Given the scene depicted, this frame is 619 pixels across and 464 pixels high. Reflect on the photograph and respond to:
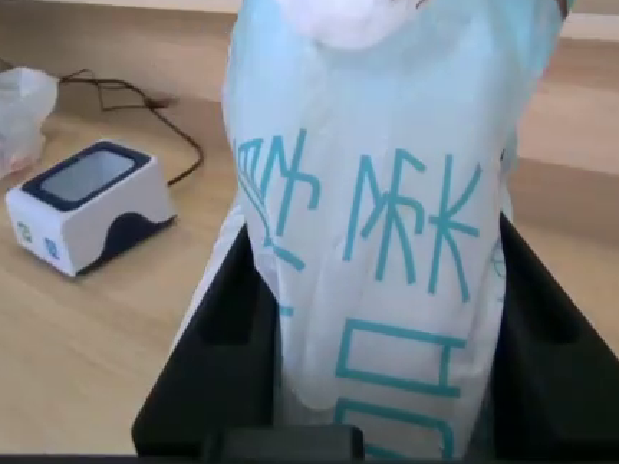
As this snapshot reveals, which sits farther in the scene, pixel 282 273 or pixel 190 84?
pixel 190 84

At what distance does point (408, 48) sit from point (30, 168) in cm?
61.0

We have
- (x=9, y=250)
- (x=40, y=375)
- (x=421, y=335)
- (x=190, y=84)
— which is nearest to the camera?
(x=421, y=335)

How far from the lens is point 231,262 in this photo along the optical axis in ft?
0.313

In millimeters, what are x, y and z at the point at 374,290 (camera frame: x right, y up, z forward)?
(10, -10, 76)

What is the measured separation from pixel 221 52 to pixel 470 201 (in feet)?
2.145

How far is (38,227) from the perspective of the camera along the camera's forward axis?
39.3 cm

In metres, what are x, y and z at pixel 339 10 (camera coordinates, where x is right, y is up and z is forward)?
(0.005, 0.038, 0.080)

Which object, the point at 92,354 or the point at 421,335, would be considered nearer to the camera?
the point at 421,335

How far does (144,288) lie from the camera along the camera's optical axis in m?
0.383

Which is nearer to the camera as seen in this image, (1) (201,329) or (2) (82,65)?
(1) (201,329)

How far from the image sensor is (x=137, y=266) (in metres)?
0.406

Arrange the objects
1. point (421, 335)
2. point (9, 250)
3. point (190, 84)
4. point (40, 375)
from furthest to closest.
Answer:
point (190, 84)
point (9, 250)
point (40, 375)
point (421, 335)

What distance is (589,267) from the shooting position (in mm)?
352

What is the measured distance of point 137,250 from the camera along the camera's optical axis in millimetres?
426

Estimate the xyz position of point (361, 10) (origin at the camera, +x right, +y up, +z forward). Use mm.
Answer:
(9, 38, 79)

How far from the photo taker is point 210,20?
2.102 feet

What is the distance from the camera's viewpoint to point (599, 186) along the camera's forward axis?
438 mm

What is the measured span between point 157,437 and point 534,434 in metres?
0.055

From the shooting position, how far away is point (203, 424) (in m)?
0.068

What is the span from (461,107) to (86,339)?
337mm

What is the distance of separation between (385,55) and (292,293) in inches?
1.69

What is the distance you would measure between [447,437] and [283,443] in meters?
0.032
